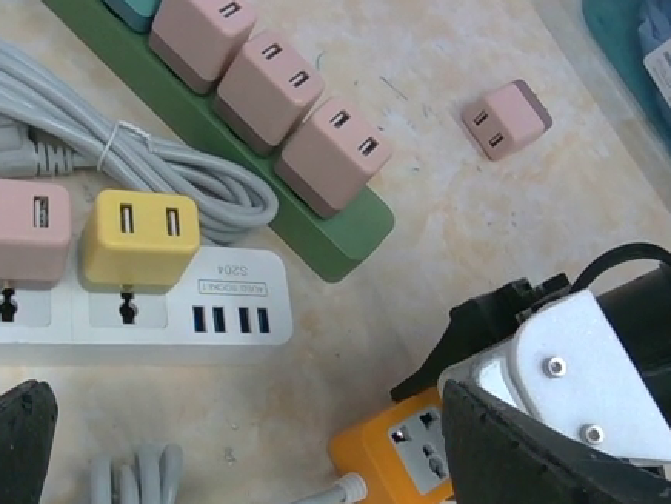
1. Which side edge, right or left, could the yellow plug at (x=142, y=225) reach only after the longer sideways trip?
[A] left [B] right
[B]
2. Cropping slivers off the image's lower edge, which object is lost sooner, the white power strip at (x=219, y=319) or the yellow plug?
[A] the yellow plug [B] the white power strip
[B]
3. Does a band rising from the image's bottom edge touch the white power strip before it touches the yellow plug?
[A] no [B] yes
[B]
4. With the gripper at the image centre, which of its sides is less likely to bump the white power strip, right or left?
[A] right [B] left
[A]
